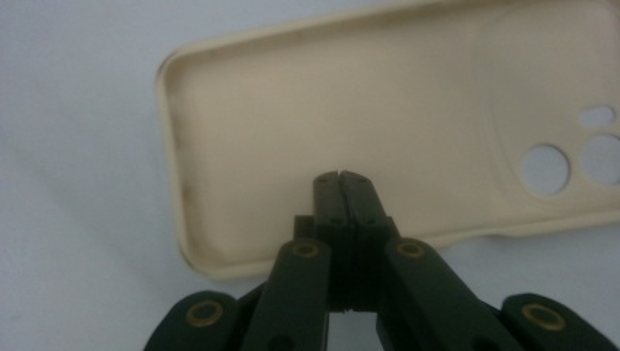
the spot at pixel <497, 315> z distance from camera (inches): 2.2
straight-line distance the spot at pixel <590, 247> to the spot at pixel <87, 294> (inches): 7.4
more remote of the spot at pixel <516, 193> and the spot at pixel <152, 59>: spot at pixel <152, 59>
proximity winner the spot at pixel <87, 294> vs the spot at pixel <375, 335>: spot at pixel <375, 335>
